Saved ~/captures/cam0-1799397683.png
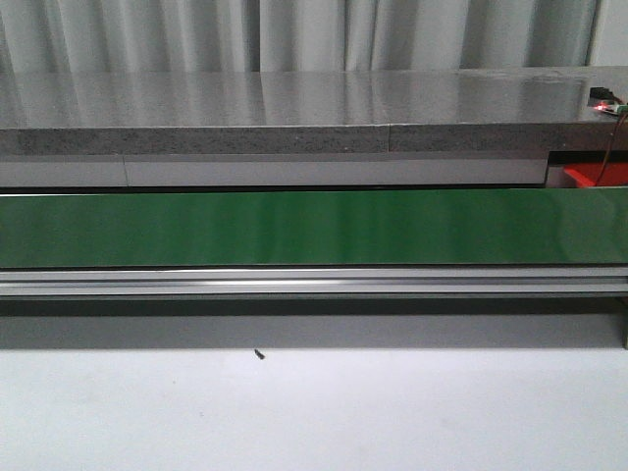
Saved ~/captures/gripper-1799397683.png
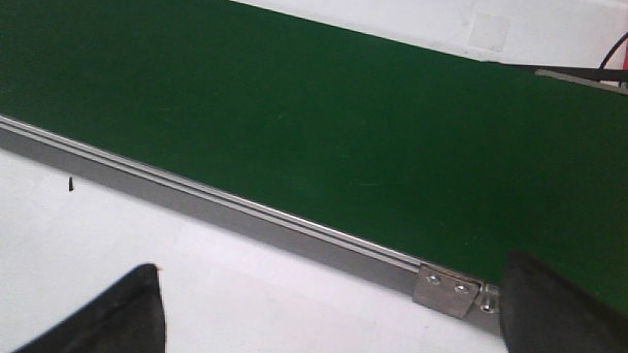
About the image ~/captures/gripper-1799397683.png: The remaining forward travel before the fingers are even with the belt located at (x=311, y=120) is 219 mm.
